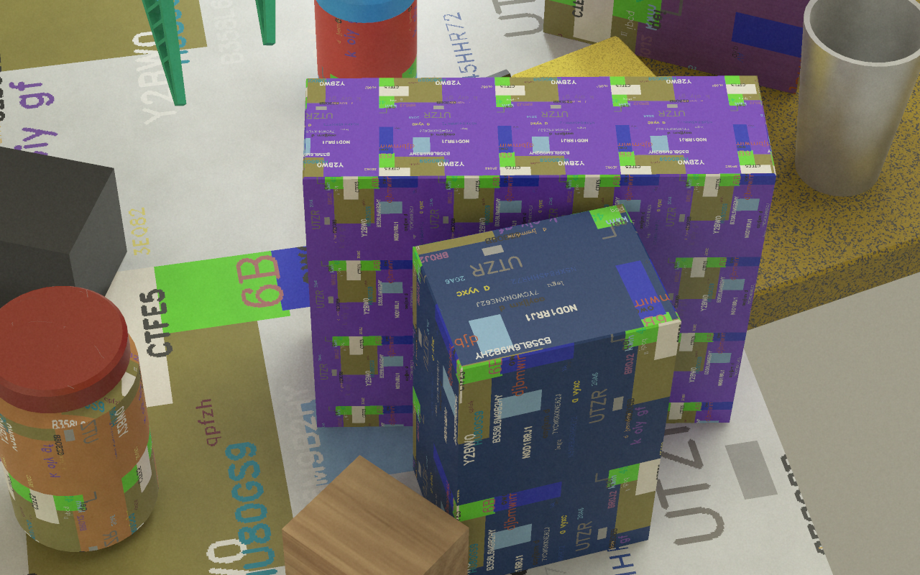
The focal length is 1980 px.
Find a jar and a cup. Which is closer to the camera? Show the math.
Jar: pixel (73, 420), depth ≈ 82.7 cm
Cup: pixel (853, 91), depth ≈ 99.7 cm
Comparison: 82.7 < 99.7
Closer: jar
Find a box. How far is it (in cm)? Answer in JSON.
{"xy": [519, 172], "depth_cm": 82.9}
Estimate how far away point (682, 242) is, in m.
0.86
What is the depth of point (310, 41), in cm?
113.9
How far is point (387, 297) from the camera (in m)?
0.88
